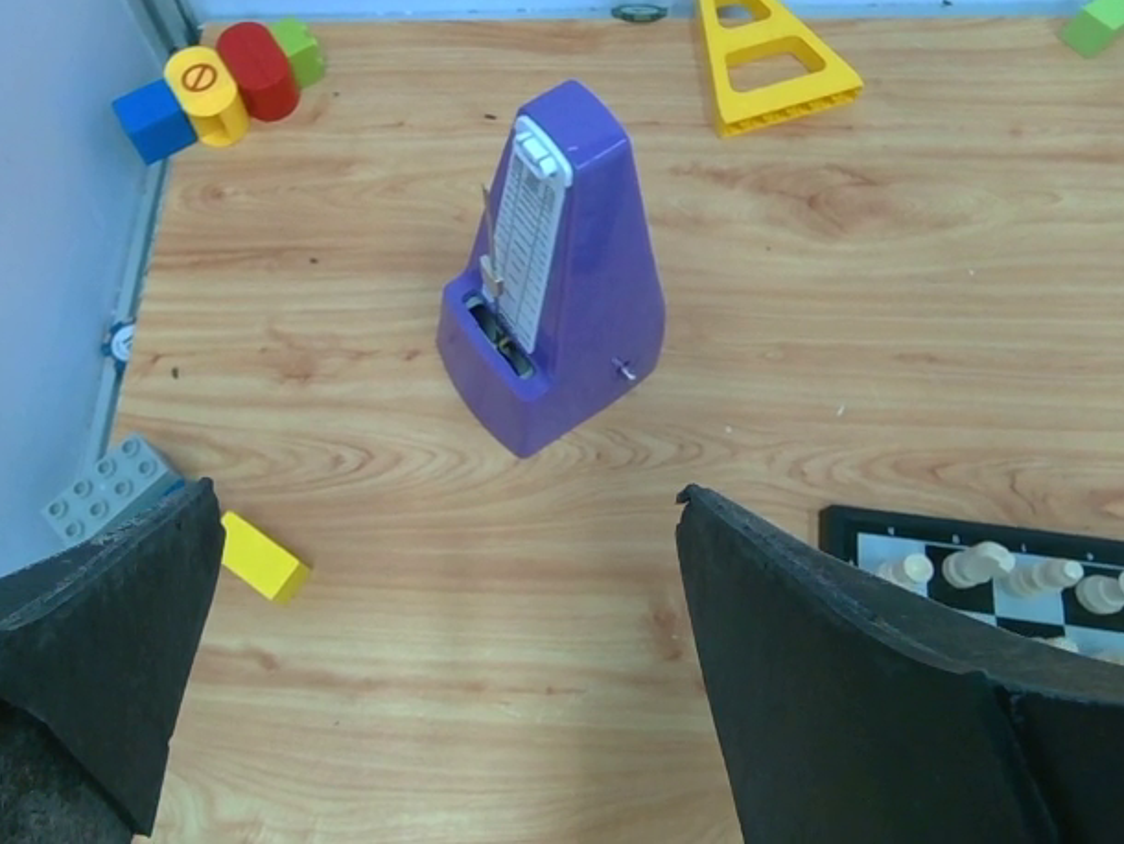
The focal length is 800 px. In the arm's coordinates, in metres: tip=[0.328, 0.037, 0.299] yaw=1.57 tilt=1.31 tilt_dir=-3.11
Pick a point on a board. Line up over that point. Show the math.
Board: pixel (868, 539)
Spot straight below the gripper: (504, 666)
Gap right in the picture ~ 0.188 m
Gap up in the picture ~ 0.061 m
Picture right, in the arm's axes = (cos(yaw), sin(yaw)) = (cos(1.57), sin(1.57)) = (0.001, 1.000)
Picture up, in the arm's axes = (-sin(yaw), cos(yaw)) = (-1.000, 0.001)
Move = gap right * picture right + gap up * picture up = 0.188 * (0.001, 1.000) + 0.061 * (-1.000, 0.001) = (-0.061, 0.188) m
Target = tip + move = (0.328, 0.037) + (-0.061, 0.188) = (0.267, 0.225) m
Length of the move = sqrt((-0.061)**2 + 0.188**2) = 0.198 m
Lined up already (within 0.02 m)? 0.198 >= 0.02, so no
